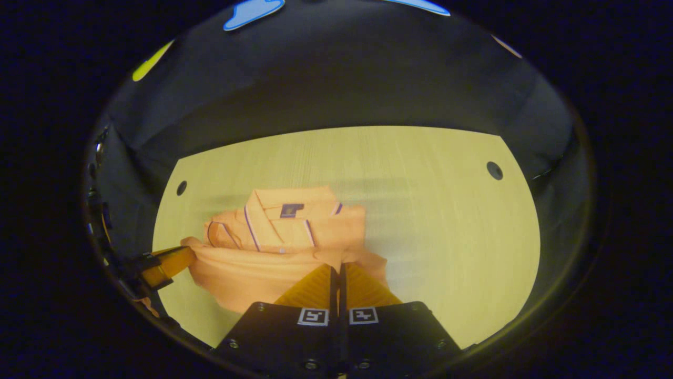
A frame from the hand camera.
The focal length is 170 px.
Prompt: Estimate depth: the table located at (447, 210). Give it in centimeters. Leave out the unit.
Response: 25.3

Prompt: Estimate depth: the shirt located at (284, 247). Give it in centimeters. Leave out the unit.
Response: 24.0

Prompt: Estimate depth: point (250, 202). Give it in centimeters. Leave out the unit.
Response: 28.2

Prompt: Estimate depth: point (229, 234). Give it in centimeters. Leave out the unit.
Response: 25.4

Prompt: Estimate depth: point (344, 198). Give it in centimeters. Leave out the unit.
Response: 28.1

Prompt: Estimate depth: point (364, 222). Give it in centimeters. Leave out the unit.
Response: 25.8

